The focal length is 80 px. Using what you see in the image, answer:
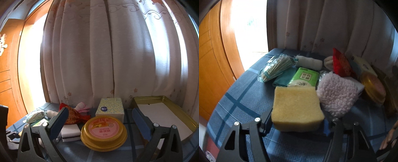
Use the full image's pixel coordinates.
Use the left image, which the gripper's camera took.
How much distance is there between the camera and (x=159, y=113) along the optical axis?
0.243 metres

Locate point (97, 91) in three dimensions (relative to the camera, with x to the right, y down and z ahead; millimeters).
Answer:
(-14, 24, 339)

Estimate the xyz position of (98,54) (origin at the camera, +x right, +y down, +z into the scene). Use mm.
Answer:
(-8, -123, 286)

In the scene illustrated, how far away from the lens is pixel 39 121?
0.211 meters

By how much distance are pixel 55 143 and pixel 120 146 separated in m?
0.181

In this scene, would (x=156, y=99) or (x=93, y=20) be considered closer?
(x=93, y=20)

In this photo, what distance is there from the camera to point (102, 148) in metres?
0.119

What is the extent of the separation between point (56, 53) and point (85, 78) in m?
0.183

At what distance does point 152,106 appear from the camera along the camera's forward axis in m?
0.307

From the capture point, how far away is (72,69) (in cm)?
31.0

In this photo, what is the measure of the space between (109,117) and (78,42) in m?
0.304

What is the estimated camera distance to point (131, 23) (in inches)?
8.69

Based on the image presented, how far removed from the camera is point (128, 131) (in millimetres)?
198

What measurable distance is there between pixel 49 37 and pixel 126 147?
0.529 metres

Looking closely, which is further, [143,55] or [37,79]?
[37,79]

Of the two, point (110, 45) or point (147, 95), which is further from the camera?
point (147, 95)

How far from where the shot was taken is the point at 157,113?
0.817 feet
